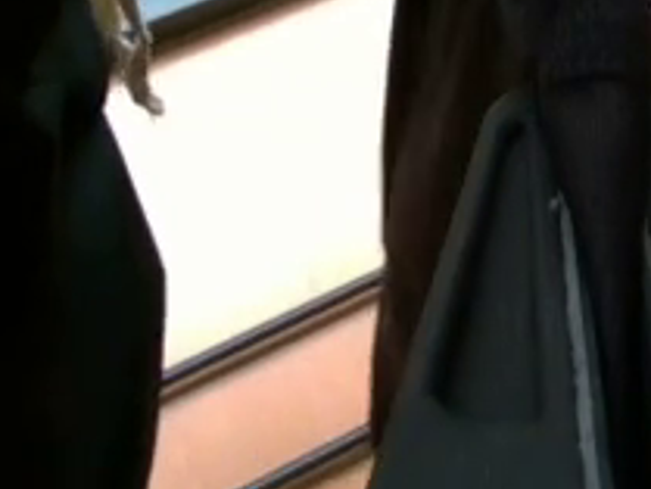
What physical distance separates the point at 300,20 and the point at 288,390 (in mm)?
501

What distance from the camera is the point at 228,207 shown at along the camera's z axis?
129.7cm

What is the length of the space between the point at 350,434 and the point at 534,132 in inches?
42.60

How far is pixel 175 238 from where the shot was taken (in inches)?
50.72

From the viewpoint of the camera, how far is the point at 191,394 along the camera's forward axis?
122.2 centimetres

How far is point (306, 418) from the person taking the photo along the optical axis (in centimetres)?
120.3

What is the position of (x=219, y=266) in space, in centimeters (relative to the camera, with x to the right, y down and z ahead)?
(-12.1, 2.4, 127.3)

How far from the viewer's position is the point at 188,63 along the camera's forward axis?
4.493 feet

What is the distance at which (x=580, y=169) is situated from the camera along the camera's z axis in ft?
0.387

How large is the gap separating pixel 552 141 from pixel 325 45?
127.1cm

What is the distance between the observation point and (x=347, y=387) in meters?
1.212

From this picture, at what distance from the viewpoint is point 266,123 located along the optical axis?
1.334m

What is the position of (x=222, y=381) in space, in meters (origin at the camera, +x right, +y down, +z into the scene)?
(-0.112, 0.156, 1.225)

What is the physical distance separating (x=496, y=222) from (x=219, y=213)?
3.869 ft

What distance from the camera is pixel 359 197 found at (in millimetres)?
1291

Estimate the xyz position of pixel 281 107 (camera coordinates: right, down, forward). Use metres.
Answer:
(-0.052, -0.179, 1.340)
